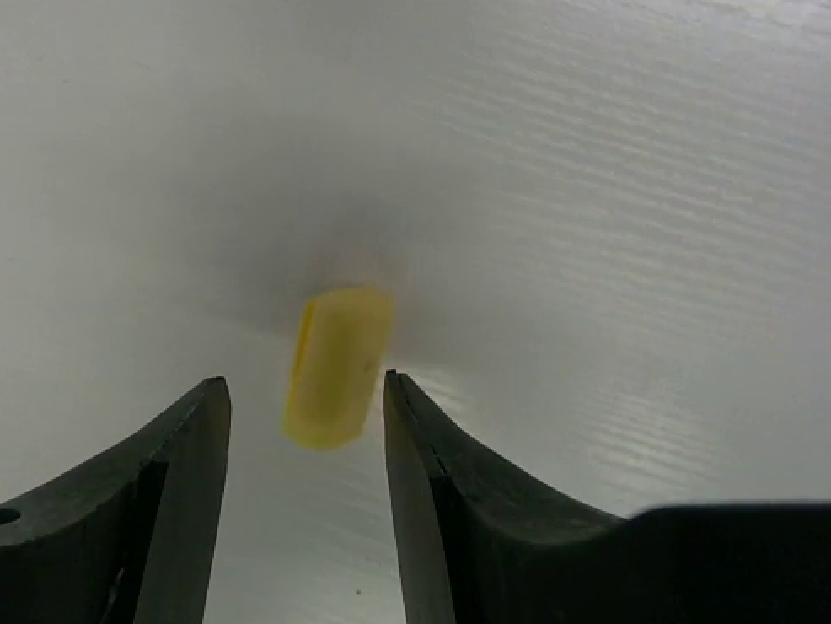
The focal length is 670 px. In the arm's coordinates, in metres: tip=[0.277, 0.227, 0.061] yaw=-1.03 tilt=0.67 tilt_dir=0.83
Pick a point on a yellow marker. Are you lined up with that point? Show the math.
Yellow marker: at (346, 324)
Where the gripper would land if lowered straight down: (323, 365)
Gap right in the picture ≈ 0.006 m
Gap up in the picture ≈ 0.010 m
Picture right, in the arm's axes = (cos(yaw), sin(yaw)) = (cos(-1.03), sin(-1.03)) = (0.515, -0.857)
Picture up, in the arm's axes = (-sin(yaw), cos(yaw)) = (0.857, 0.515)
Move = gap right × picture right + gap up × picture up = 0.006 × (0.515, -0.857) + 0.010 × (0.857, 0.515) = (0.012, 0.000) m
Goal = tip + move = (0.277, 0.227) + (0.012, 0.000) = (0.289, 0.227) m
Distance to move = √(0.012² + 0.000²) = 0.012 m
Lined up (within 0.02 m)? 0.012 < 0.02, so yes
